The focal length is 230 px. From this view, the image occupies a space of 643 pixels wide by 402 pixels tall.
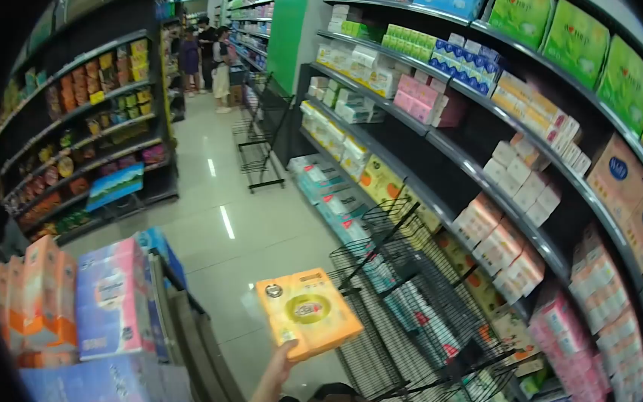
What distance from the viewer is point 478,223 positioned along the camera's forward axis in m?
0.869

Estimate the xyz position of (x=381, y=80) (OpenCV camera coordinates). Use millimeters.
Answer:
(351, -735, 1245)

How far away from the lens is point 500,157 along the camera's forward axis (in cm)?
76.8

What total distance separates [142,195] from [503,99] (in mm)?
2850

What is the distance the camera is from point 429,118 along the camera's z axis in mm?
1062

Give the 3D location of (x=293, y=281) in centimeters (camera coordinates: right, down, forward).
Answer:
(-9.1, 25.5, 71.1)

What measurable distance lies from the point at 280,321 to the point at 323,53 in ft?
6.506

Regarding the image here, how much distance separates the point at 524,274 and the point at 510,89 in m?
0.788

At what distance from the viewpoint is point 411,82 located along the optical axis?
1049 mm

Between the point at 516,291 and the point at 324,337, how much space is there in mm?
847

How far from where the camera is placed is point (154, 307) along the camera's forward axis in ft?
1.746

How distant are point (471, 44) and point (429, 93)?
0.366 m

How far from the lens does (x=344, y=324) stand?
1.980 ft

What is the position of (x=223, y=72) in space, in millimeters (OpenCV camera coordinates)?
(-1907, -2460, 3661)

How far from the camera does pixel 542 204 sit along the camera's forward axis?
0.630 meters

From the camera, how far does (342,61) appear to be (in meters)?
1.520

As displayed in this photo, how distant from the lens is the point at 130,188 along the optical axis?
1.524 metres
